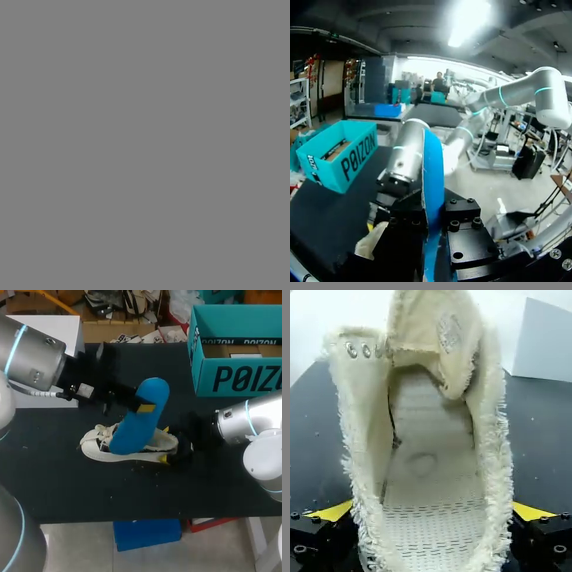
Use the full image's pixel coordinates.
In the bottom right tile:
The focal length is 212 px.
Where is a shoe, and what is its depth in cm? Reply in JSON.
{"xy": [432, 484], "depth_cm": 12.1}
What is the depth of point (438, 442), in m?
0.150
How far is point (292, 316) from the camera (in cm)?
112.4
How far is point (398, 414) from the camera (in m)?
0.167
